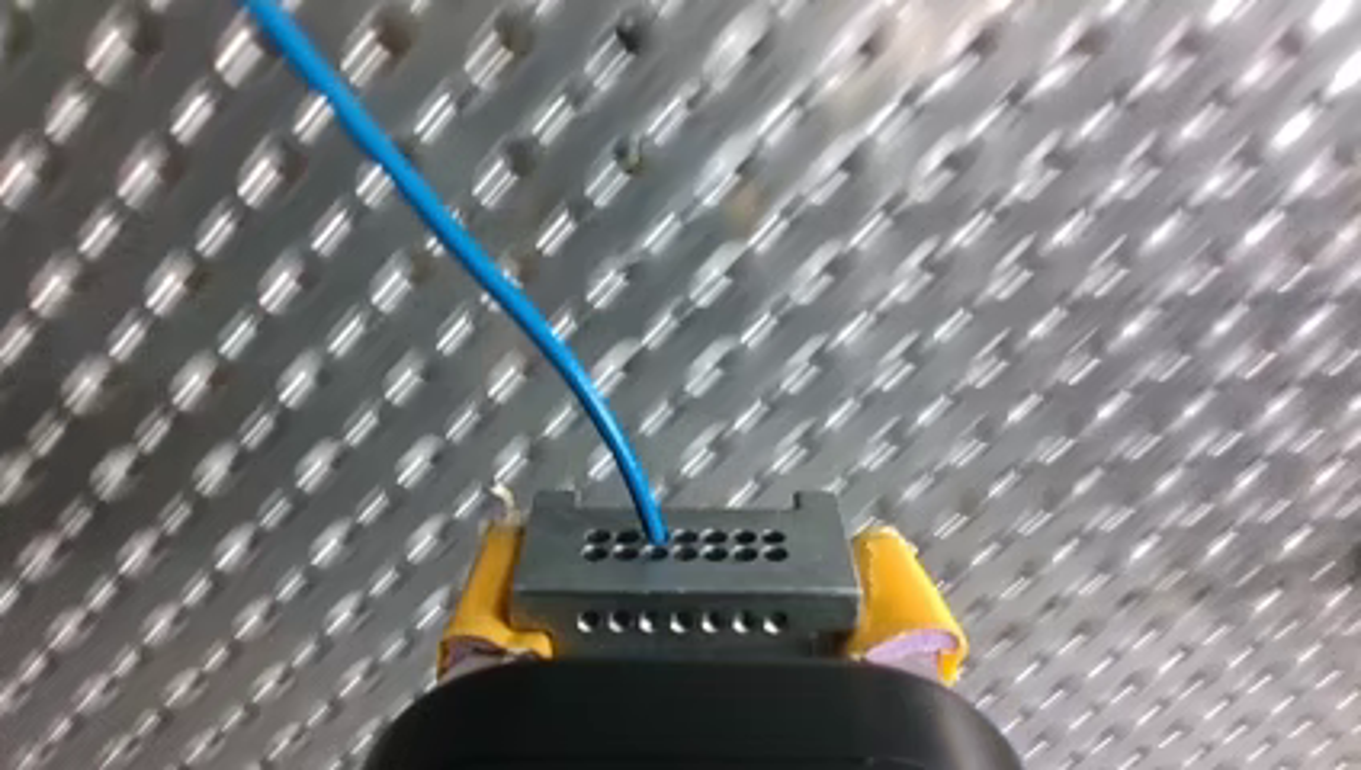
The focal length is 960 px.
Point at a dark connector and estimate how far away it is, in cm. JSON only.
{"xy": [682, 563], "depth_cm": 11.9}
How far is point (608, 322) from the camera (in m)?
0.190
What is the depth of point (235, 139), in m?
0.165
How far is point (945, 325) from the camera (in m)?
0.199
